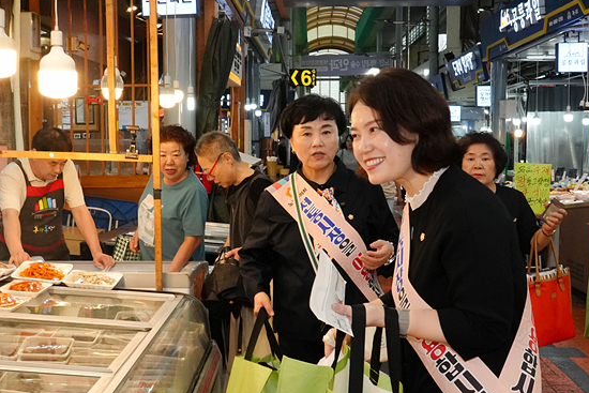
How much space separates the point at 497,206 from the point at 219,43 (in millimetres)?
8340

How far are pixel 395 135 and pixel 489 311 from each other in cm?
57

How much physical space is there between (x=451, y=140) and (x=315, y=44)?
49751 mm

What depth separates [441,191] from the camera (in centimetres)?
231

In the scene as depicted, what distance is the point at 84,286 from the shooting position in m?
4.20

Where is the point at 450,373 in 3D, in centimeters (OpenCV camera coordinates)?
(43, 50, 226)

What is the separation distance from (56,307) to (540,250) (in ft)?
9.97

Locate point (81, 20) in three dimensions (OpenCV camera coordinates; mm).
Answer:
(-2817, -2328, 10405)

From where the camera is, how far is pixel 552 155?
2362 cm

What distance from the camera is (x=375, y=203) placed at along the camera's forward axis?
377cm

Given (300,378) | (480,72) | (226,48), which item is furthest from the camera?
(480,72)

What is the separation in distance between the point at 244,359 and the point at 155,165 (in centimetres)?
198

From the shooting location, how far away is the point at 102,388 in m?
2.50

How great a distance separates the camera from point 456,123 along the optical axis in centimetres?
2898

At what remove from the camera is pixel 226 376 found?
5024 mm

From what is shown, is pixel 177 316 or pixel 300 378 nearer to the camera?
pixel 300 378

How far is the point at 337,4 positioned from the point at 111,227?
17.9 ft

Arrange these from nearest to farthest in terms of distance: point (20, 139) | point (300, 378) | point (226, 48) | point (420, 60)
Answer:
point (300, 378) < point (20, 139) < point (226, 48) < point (420, 60)

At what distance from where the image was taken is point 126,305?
12.9 feet

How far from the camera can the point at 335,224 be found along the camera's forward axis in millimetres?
3469

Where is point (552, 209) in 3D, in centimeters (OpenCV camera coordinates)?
(158, 9, 513)

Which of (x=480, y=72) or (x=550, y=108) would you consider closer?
(x=480, y=72)

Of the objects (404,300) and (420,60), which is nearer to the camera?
(404,300)
